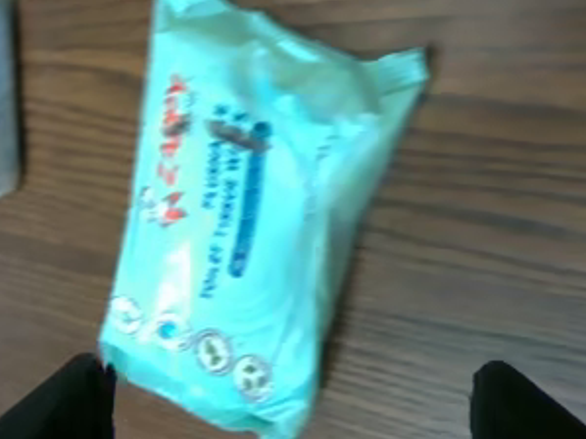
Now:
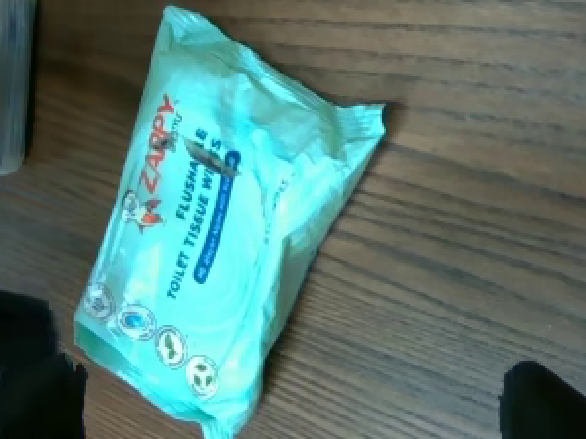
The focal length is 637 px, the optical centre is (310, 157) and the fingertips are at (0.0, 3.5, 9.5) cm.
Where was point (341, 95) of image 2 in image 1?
[367, 49]
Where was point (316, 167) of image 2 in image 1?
[355, 126]
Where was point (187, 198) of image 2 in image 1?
[212, 185]
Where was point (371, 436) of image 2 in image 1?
[445, 416]
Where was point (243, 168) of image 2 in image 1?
[274, 139]
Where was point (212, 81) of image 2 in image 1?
[224, 52]
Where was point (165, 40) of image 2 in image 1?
[164, 16]
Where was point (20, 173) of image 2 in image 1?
[17, 192]
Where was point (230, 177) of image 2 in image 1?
[260, 151]
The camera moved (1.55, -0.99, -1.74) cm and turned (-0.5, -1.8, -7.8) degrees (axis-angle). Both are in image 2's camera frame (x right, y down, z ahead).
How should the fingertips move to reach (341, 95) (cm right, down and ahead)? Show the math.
Match in image 1: (367, 49)
Lens distortion: small
Without the rotation = (367, 49) rotated by (0.5, 1.8, 7.8) degrees = (402, 53)
Shift in x = 402 − 341 = 61 px
Pixels from centre = 402 − 310 = 92 px
Depth = (focal length × move right − pixels from centre × move ahead) ÷ shift = (637 × 1.55 − 92 × (-1.74)) ÷ 61 = (987.35 − (-160.08)) ÷ 61 = 1147.43 ÷ 61 = 18.8 cm
Right of the camera = (x − centre x) × depth ÷ focal length = (341 − 310) × 18.8 ÷ 637 = 0.9 cm
Down from the camera = (y − centre y) × depth ÷ focal length = (95 − 157) × 18.8 ÷ 637 = -1.8 cm
From the fingertips = (right, down, depth) − fingertips = (0.9, -1.8, 18.8) − (0.0, 3.5, 9.5) = (0.9, -5.3, 9.3) cm
Between the fingers? no
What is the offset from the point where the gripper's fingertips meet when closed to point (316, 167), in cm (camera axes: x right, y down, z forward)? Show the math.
Match in image 1: (355, 126)
Lens distortion: small
Without the rotation = (355, 126) rotated by (0.5, 1.8, 7.8) degrees = (379, 128)
Shift in x = 379 − 316 = 63 px
Pixels from centre = 379 − 310 = 69 px
Depth = (focal length × move right − pixels from centre × move ahead) ÷ shift = (637 × 1.55 − 69 × (-1.74)) ÷ 63 = (987.35 − (-120.06)) ÷ 63 = 1107.41 ÷ 63 = 17.6 cm
Right of the camera = (x − centre x) × depth ÷ focal length = (316 − 310) × 17.6 ÷ 637 = 0.2 cm
Down from the camera = (y − centre y) × depth ÷ focal length = (167 − 157) × 17.6 ÷ 637 = 0.3 cm
From the fingertips = (right, down, depth) − fingertips = (0.2, 0.3, 17.6) − (0.0, 3.5, 9.5) = (0.2, -3.2, 8.1) cm
Between the fingers? no
